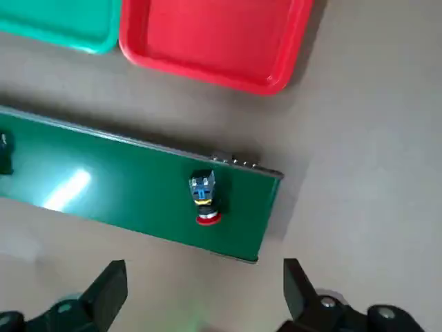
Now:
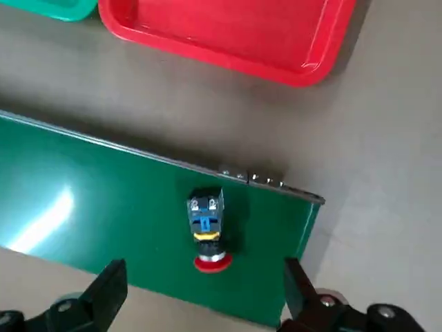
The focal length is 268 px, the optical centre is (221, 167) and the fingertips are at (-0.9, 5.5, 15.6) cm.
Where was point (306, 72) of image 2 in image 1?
[270, 85]
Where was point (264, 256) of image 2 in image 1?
[243, 214]
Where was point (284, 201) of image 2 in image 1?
[256, 177]
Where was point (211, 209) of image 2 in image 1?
[205, 185]
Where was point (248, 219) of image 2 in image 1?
[231, 189]
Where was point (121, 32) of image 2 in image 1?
[137, 61]
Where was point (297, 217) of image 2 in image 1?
[265, 187]
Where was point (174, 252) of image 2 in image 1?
[181, 212]
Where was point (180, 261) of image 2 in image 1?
[186, 219]
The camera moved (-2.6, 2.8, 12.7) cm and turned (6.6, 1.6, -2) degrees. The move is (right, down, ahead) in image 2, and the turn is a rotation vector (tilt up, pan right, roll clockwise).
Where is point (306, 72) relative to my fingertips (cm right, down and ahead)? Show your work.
Same point in image 1: (270, 85)
Lens distortion: small
Without the rotation = (270, 85) rotated by (-6.6, -1.6, 2) degrees = (263, 120)
Shift in y = 120 - 72 = 48 px
Pixels from centre = 120 - 167 = -47 px
Depth = (focal length * move down - pixels from centre * move ahead) / shift = (268 * 2.8 - (-47) * 12.7) / 48 = (750.4 - (-596.9)) / 48 = 1347.3 / 48 = 28.1 cm
Right of the camera = (x - centre x) * depth / focal length = (306 - 221) * 28.1 / 268 = 8.9 cm
Down from the camera = (y - centre y) * depth / focal length = (72 - 167) * 28.1 / 268 = -10.0 cm
Offset = (right, down, depth) - fingertips = (8.9, -10.0, 28.1) - (-0.9, 5.5, 15.6) = (9.8, -15.5, 12.5) cm
Would the fingertips close on that exact spot? no
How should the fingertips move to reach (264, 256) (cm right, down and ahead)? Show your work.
Same point in image 1: (243, 214)
Lens distortion: small
Without the rotation = (243, 214) rotated by (-6.6, -1.6, 2) degrees = (234, 247)
Shift in x = 234 - 264 = -30 px
Pixels from centre = 234 - 221 = 13 px
Depth = (focal length * move right - pixels from centre * move ahead) / shift = (268 * (-2.6) - 13 * 12.7) / (-30) = (-696.8 - 165.1) / (-30) = -861.9 / (-30) = 28.7 cm
Right of the camera = (x - centre x) * depth / focal length = (264 - 221) * 28.7 / 268 = 4.6 cm
Down from the camera = (y - centre y) * depth / focal length = (256 - 167) * 28.7 / 268 = 9.5 cm
Offset = (right, down, depth) - fingertips = (4.6, 9.5, 28.7) - (-0.9, 5.5, 15.6) = (5.5, 4.0, 13.1) cm
Would the fingertips close on that exact spot? no
